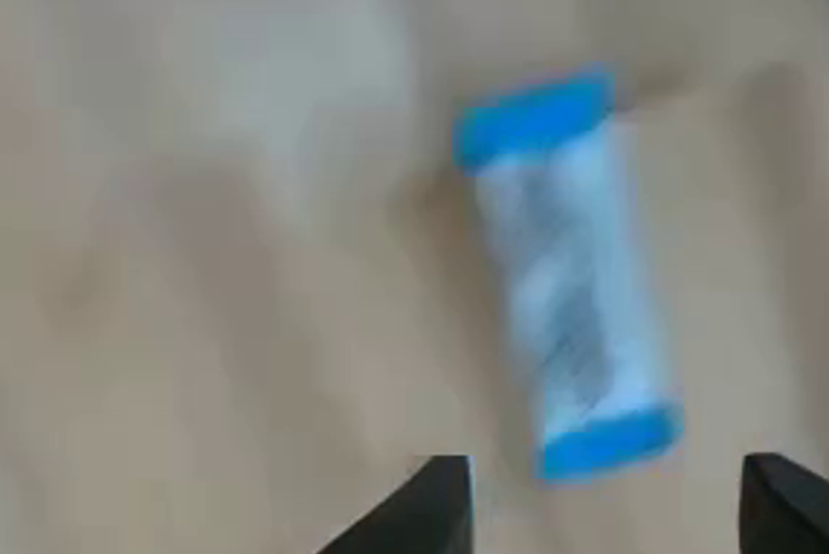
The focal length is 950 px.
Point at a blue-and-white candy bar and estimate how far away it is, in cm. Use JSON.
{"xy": [566, 279], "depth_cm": 22.2}
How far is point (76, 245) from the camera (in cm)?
23.0
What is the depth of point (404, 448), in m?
0.247
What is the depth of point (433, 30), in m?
0.216
